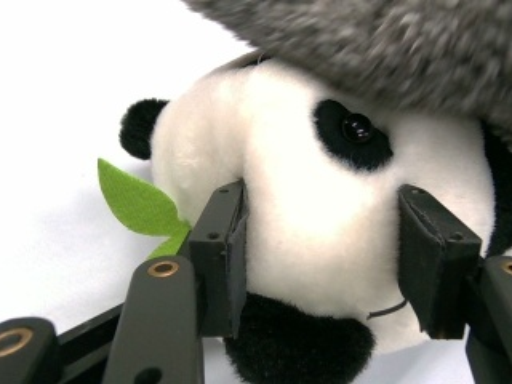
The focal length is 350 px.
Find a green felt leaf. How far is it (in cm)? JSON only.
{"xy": [143, 207], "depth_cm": 12.2}
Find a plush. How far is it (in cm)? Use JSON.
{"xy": [324, 149], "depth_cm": 9.7}
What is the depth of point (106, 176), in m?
0.114
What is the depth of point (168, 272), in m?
0.066
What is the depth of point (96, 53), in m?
0.216
